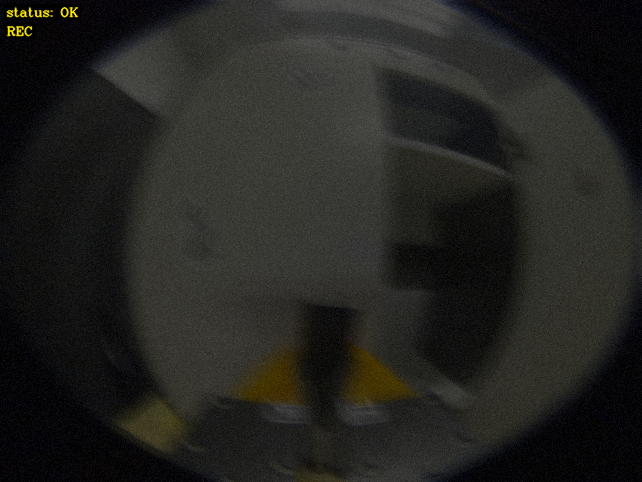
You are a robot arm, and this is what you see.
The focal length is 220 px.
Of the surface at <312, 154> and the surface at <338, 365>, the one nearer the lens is the surface at <338, 365>.
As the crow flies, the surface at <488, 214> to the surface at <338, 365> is 34.4 centimeters.
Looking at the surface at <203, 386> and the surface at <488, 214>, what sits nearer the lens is the surface at <203, 386>.
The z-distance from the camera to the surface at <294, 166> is 15.7 centimeters.
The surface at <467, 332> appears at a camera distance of 29.4 centimeters.
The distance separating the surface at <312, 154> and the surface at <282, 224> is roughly 6.9 centimeters.
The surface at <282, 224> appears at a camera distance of 15.3 centimeters.
